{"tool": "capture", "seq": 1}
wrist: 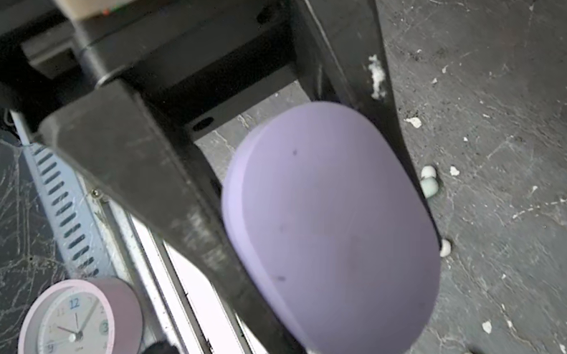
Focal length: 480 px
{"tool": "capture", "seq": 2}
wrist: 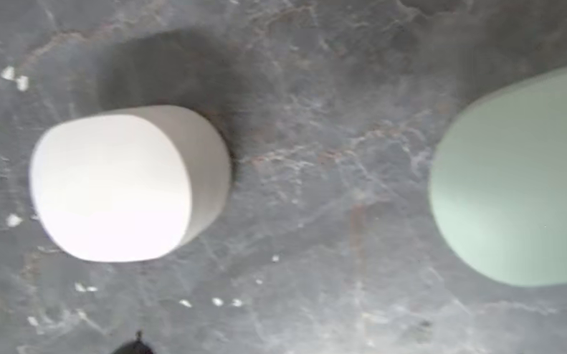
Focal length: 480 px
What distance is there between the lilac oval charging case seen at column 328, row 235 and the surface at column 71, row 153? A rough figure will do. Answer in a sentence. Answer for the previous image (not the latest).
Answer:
The straight-line distance between the lilac oval charging case seen at column 328, row 235 and the surface at column 71, row 153 is 6 centimetres.
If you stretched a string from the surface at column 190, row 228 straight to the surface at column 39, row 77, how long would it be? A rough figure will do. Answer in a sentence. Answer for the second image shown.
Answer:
The distance of the surface at column 190, row 228 from the surface at column 39, row 77 is about 9 centimetres.
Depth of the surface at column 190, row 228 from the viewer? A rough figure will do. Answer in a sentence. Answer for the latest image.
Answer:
The surface at column 190, row 228 sits 15 centimetres from the camera.
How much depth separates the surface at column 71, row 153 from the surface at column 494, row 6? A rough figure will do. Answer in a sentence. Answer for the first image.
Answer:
With the surface at column 71, row 153 set to zero depth, the surface at column 494, row 6 sits at 27 centimetres.
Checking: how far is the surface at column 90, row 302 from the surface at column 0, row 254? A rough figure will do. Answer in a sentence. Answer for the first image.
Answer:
Measured in 3D, the distance from the surface at column 90, row 302 to the surface at column 0, row 254 is 13 centimetres.
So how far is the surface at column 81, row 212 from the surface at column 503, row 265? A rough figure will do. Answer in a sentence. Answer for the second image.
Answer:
As the crow flies, the surface at column 81, row 212 to the surface at column 503, row 265 is 12 centimetres.
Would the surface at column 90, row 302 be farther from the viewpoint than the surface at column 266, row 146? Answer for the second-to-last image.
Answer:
yep
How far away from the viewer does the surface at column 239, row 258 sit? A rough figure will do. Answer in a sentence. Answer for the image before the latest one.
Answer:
Seen from the camera, the surface at column 239, row 258 lies at a depth of 12 centimetres.
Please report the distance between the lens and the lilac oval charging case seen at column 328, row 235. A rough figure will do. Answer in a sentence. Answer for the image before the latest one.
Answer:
The camera sees the lilac oval charging case seen at column 328, row 235 at a depth of 11 centimetres.
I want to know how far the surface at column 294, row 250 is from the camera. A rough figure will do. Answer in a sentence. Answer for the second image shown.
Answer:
Seen from the camera, the surface at column 294, row 250 lies at a depth of 16 centimetres.
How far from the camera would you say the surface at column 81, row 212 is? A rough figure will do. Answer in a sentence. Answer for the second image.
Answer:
The surface at column 81, row 212 has a depth from the camera of 16 centimetres.
